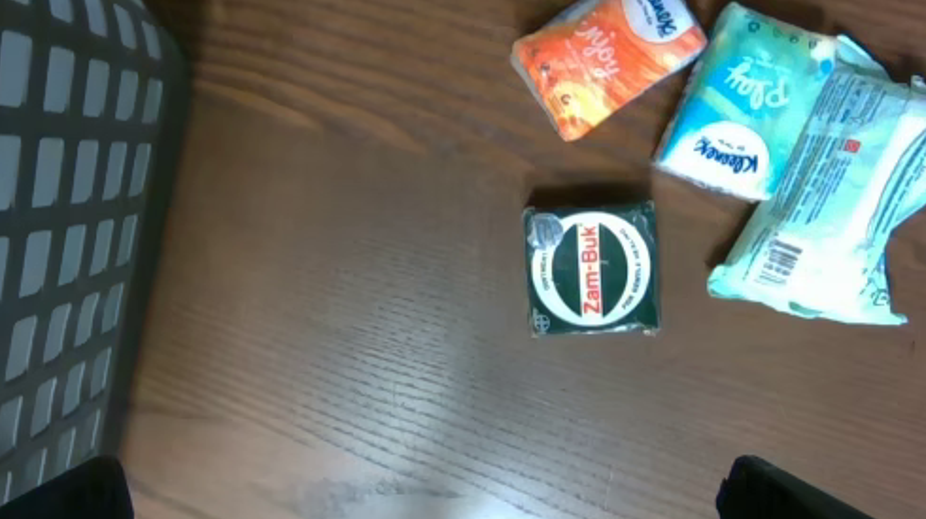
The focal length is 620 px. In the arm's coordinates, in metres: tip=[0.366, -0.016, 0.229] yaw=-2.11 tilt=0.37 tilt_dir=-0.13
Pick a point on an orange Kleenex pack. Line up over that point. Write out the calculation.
Orange Kleenex pack: pixel (626, 38)
Going straight down, the gripper lands at: (484, 286)
Gap right in the image ≈ 0.062 m
Gap up in the image ≈ 0.117 m
Image right, in the arm's axes = (cos(yaw), sin(yaw)) = (cos(-2.11), sin(-2.11)) = (-0.513, -0.858)
Image up, in the arm's axes = (-sin(yaw), cos(yaw)) = (0.858, -0.513)
Move = gap right × image right + gap up × image up = 0.062 × (-0.513, -0.858) + 0.117 × (0.858, -0.513) = (0.069, -0.113) m
New position = tip + move = (0.366, -0.016) + (0.069, -0.113) = (0.435, -0.129) m
Distance to move = √(0.069² + (-0.113)²) = 0.132 m
Lined up before the move (within 0.02 m)? 0.132 ≥ 0.02, so no
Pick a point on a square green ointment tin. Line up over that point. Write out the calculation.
Square green ointment tin: pixel (592, 246)
Going straight down, the gripper lands at: (484, 286)
Gap right in the image ≈ 0.052 m
Gap up in the image ≈ 0.024 m
Image right, in the arm's axes = (cos(yaw), sin(yaw)) = (cos(-2.11), sin(-2.11)) = (-0.513, -0.858)
Image up, in the arm's axes = (-sin(yaw), cos(yaw)) = (0.858, -0.513)
Move = gap right × image right + gap up × image up = 0.052 × (-0.513, -0.858) + 0.024 × (0.858, -0.513) = (-0.006, -0.057) m
New position = tip + move = (0.366, -0.016) + (-0.006, -0.057) = (0.360, -0.073) m
Distance to move = √((-0.006)² + (-0.057)²) = 0.057 m
Lined up before the move (within 0.02 m)? 0.057 ≥ 0.02, so no
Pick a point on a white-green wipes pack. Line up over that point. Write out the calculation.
White-green wipes pack: pixel (891, 142)
Going straight down, the gripper lands at: (484, 286)
Gap right in the image ≈ 0.169 m
Gap up in the image ≈ 0.072 m
Image right, in the arm's axes = (cos(yaw), sin(yaw)) = (cos(-2.11), sin(-2.11)) = (-0.513, -0.858)
Image up, in the arm's axes = (-sin(yaw), cos(yaw)) = (0.858, -0.513)
Move = gap right × image right + gap up × image up = 0.169 × (-0.513, -0.858) + 0.072 × (0.858, -0.513) = (-0.025, -0.182) m
New position = tip + move = (0.366, -0.016) + (-0.025, -0.182) = (0.341, -0.198) m
Distance to move = √((-0.025)² + (-0.182)²) = 0.184 m
Lined up before the move (within 0.02 m)? 0.184 ≥ 0.02, so no
